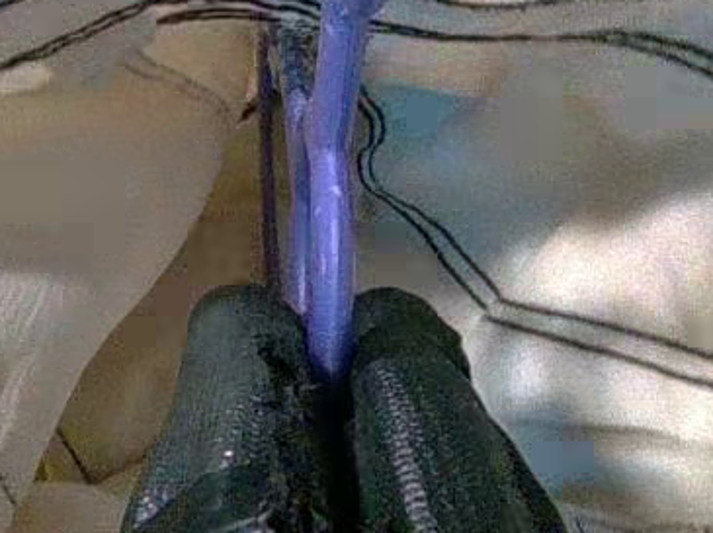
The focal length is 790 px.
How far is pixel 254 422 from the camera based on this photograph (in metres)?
0.065

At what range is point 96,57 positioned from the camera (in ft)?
0.343

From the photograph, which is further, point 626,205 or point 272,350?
point 626,205

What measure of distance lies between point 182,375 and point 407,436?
0.023m

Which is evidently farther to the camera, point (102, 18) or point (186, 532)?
point (102, 18)

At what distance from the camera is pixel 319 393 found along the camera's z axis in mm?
75

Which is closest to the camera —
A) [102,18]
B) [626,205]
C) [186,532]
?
[186,532]

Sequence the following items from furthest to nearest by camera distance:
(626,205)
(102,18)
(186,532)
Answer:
(626,205)
(102,18)
(186,532)

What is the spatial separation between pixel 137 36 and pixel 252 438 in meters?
0.065

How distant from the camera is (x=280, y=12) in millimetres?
105

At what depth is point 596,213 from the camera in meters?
0.134

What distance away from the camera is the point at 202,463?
0.063 metres

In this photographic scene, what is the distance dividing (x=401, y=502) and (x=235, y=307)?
2.9 centimetres

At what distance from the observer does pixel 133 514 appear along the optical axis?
6.3cm

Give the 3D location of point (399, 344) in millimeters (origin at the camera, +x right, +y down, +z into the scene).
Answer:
(4, 8, 79)

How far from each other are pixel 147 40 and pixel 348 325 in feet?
0.170

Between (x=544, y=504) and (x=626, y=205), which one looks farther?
(x=626, y=205)

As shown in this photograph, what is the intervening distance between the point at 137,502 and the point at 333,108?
0.145 feet

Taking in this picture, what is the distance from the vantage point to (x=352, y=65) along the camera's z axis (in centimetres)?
8.1

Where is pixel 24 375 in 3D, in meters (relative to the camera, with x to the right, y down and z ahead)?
(-0.048, 0.016, 0.109)

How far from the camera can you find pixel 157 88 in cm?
11.8

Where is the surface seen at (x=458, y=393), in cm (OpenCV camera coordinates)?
(0.9, 1.2, 7.4)

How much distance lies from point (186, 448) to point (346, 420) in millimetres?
18
